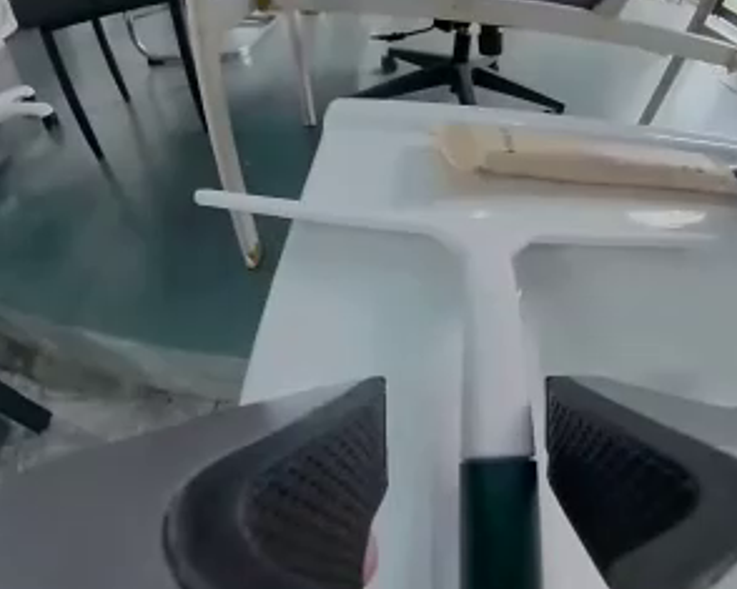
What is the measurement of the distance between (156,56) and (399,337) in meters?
1.709

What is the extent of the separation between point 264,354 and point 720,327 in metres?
0.263

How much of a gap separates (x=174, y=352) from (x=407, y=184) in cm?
62.7

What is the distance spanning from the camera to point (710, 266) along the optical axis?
0.160m

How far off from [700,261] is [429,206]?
0.514ft

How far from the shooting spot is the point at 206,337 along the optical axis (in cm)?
67.9

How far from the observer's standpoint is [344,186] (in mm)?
188

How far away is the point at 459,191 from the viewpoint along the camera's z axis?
0.578ft

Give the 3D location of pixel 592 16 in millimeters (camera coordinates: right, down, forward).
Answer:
(378, -479, 460)

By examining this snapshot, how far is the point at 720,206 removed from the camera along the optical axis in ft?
0.536

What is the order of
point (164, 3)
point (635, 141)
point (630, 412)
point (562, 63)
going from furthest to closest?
point (562, 63)
point (164, 3)
point (635, 141)
point (630, 412)

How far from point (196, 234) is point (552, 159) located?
2.592 feet

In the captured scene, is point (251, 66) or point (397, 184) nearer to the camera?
point (397, 184)

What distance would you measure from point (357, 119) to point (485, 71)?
904 mm

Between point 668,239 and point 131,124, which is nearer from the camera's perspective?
point 668,239

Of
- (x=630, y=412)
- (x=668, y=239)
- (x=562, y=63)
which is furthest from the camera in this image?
(x=562, y=63)

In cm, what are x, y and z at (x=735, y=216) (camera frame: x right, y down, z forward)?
(22.1, -3.6, 15.9)

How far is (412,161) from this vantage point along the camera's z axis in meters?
0.193

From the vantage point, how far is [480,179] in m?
0.178

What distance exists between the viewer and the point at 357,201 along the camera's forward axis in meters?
0.181

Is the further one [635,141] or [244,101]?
[244,101]

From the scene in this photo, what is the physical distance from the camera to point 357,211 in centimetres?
17.4

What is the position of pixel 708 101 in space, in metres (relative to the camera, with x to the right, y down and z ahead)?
(1.537, -0.825, 1.119)
